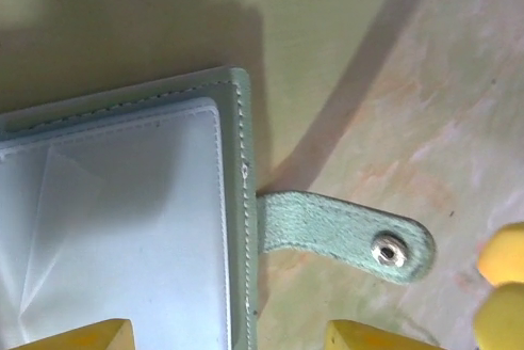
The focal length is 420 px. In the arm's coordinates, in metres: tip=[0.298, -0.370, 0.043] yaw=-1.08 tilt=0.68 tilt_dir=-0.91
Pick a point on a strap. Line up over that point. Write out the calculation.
Strap: at (341, 232)
Going straight down, the gripper lands at: (179, 271)
Offset right in the picture ≈ 0.047 m
Offset up in the picture ≈ 0.003 m
Picture right, in the arm's axes = (cos(yaw), sin(yaw)) = (cos(-1.08), sin(-1.08)) = (0.471, -0.882)
Picture up, in the arm's axes = (-sin(yaw), cos(yaw)) = (0.882, 0.471)
Move = offset right * picture right + offset up * picture up = 0.047 * (0.471, -0.882) + 0.003 * (0.882, 0.471) = (0.025, -0.040) m
Target = tip + move = (0.298, -0.370) + (0.025, -0.040) = (0.323, -0.410) m
Length of the move = sqrt(0.025^2 + (-0.040)^2) = 0.047 m
Lined up to begin with (within 0.02 m)? 0.047 >= 0.02, so no
